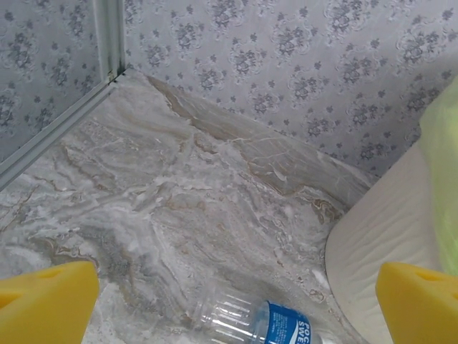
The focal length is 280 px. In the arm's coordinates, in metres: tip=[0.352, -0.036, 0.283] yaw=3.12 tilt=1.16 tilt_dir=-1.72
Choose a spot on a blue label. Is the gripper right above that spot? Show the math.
Blue label: at (290, 327)
Spot straight below the gripper: below the picture
Error right in the picture ≈ 0.117 m
Error up in the picture ≈ 0.029 m
Picture right, in the arm's axes = (cos(yaw), sin(yaw)) = (cos(3.12), sin(3.12)) = (-1.000, 0.022)
Picture up, in the arm's axes = (-sin(yaw), cos(yaw)) = (-0.022, -1.000)
Move = error right × picture right + error up × picture up = 0.117 × (-1.000, 0.022) + 0.029 × (-0.022, -1.000) = (-0.118, -0.026) m
New position = tip + move = (0.352, -0.036) + (-0.118, -0.026) = (0.234, -0.062) m
Distance to move = √((-0.118)² + (-0.026)²) = 0.121 m
Lined up (within 0.02 m)? 0.121 ≥ 0.02, so no
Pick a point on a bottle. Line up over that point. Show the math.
Bottle: at (230, 315)
Spot straight below the gripper: below the picture
Error right in the picture ≈ 0.070 m
Error up in the picture ≈ 0.051 m
Picture right, in the arm's axes = (cos(yaw), sin(yaw)) = (cos(3.12), sin(3.12)) = (-1.000, 0.022)
Picture up, in the arm's axes = (-sin(yaw), cos(yaw)) = (-0.022, -1.000)
Move = error right × picture right + error up × picture up = 0.070 × (-1.000, 0.022) + 0.051 × (-0.022, -1.000) = (-0.071, -0.049) m
New position = tip + move = (0.352, -0.036) + (-0.071, -0.049) = (0.281, -0.085) m
Distance to move = √((-0.071)² + (-0.049)²) = 0.086 m
Lined up before the move (within 0.02 m)? 0.086 ≥ 0.02, so no
